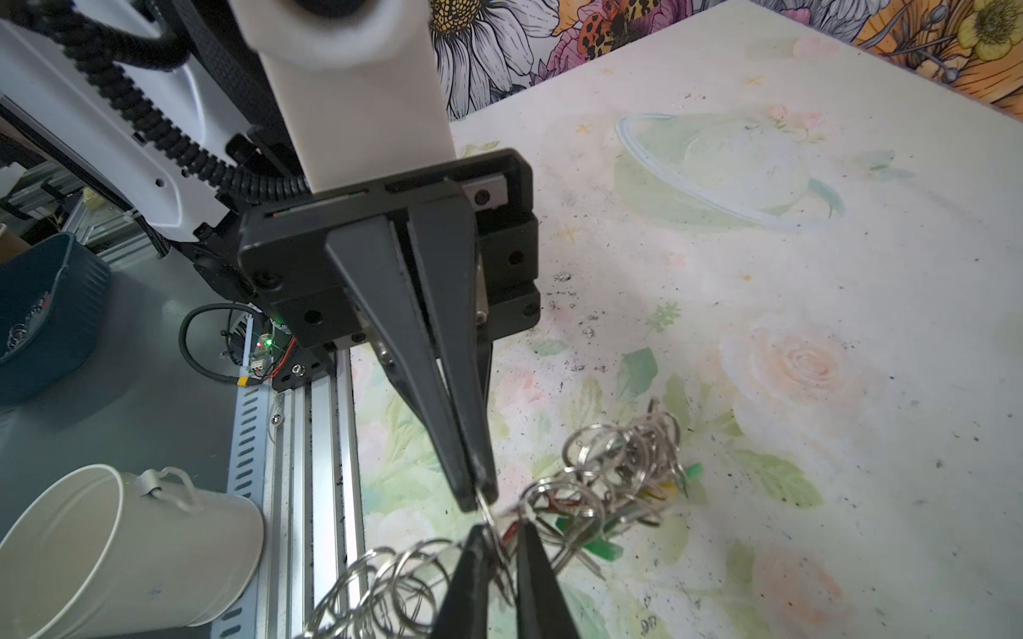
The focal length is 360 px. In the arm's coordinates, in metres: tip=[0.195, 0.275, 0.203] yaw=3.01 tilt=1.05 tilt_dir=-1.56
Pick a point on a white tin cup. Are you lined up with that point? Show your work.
White tin cup: at (111, 553)
Where the gripper would land if it went straight down: (560, 568)
Offset right in the image ≈ -0.252 m
Offset up in the image ≈ 0.007 m
Image right, in the arm's axes = (cos(yaw), sin(yaw)) = (cos(3.01), sin(3.01)) = (-0.991, 0.131)
Image up, in the arm's axes = (-sin(yaw), cos(yaw)) = (-0.131, -0.991)
Move = offset right · image right + offset up · image up = -0.252 · (-0.991, 0.131) + 0.007 · (-0.131, -0.991) = (0.249, -0.040) m
Target = tip + move = (0.195, 0.275) + (0.249, -0.040) = (0.444, 0.235) m
Length of the move = √(0.249² + (-0.040)²) = 0.252 m
Lined up (within 0.02 m)? 0.252 ≥ 0.02, so no
